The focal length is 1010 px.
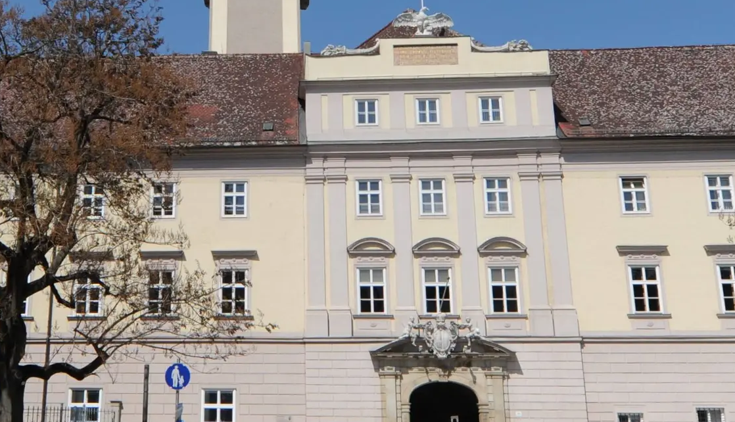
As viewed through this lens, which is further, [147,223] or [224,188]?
[224,188]

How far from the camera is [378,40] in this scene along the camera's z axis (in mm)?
38858

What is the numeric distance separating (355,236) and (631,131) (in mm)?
10768

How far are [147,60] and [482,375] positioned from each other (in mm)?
16212

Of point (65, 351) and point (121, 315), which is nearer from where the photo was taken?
point (121, 315)

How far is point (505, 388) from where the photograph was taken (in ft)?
116

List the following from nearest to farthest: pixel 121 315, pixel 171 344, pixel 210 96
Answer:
pixel 121 315 → pixel 171 344 → pixel 210 96

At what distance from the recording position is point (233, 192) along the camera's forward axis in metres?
37.1

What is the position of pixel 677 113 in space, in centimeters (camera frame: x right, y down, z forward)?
(1145, -371, 3945)

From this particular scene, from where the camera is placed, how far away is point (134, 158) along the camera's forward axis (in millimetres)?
27238

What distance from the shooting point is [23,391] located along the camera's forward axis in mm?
26673

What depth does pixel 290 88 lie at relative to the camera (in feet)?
135

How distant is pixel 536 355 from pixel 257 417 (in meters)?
9.69

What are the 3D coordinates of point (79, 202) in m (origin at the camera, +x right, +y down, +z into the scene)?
(-8.27, -0.23, 28.40)

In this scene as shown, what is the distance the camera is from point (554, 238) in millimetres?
36795

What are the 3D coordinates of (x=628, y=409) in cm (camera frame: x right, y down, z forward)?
(858, 656, 3589)

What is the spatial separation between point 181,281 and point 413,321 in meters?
8.18

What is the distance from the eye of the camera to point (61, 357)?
34.8 m

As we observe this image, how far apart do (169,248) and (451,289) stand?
10.1 m

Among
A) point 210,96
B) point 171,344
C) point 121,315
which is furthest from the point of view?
point 210,96

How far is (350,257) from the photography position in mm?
36408

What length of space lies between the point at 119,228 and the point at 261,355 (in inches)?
296

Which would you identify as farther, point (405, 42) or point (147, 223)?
point (405, 42)
